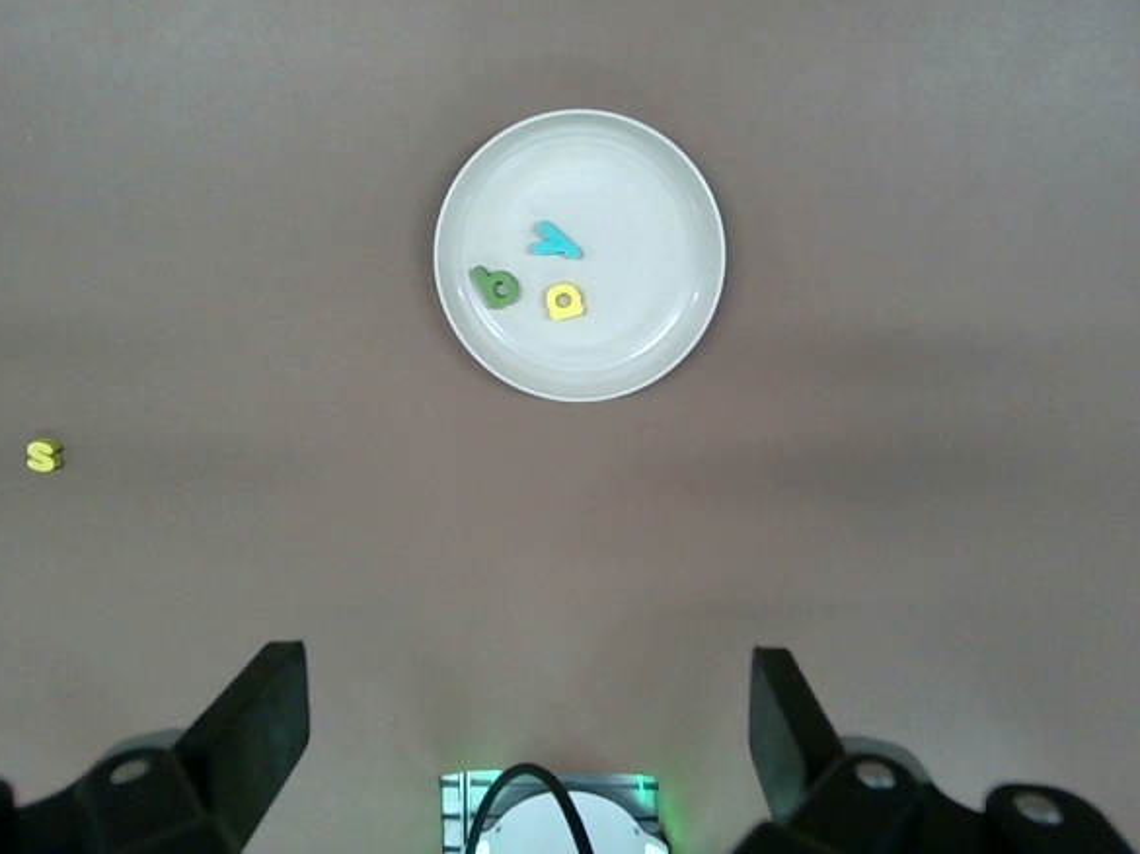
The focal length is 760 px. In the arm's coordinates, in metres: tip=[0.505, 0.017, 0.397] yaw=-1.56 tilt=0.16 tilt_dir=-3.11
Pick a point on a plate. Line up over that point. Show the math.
Plate: pixel (577, 244)
Going straight down, the gripper lands at: (562, 321)
Gap right in the image ≈ 0.011 m
Gap up in the image ≈ 0.054 m
Image right, in the arm's axes = (cos(yaw), sin(yaw)) = (cos(-1.56), sin(-1.56)) = (0.011, -1.000)
Image up, in the arm's axes = (-sin(yaw), cos(yaw)) = (1.000, 0.011)
Move = gap right × image right + gap up × image up = 0.011 × (0.011, -1.000) + 0.054 × (1.000, 0.011) = (0.054, -0.010) m
New position = tip + move = (0.505, 0.017) + (0.054, -0.010) = (0.559, 0.007) m
Length of the move = √(0.054² + (-0.010)²) = 0.055 m
Lined up already (within 0.02 m)? 0.055 ≥ 0.02, so no
